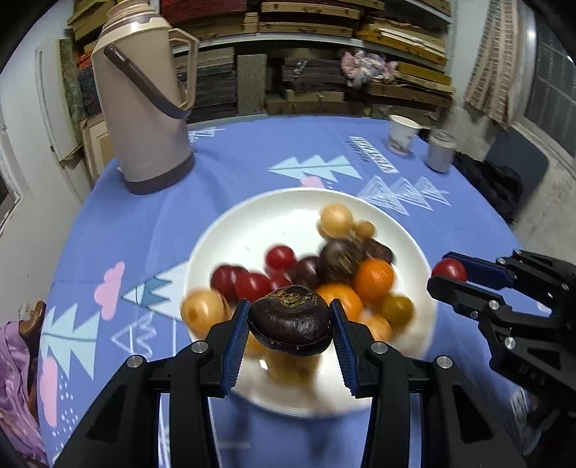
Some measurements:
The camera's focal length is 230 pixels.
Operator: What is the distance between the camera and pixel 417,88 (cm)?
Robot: 107.0
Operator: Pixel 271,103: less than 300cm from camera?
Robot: yep
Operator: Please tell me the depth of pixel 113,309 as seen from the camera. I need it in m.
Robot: 0.206
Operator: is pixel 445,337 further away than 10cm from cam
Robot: yep
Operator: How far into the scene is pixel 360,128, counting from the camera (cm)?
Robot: 56.3
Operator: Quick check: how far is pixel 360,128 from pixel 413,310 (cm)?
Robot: 53.8
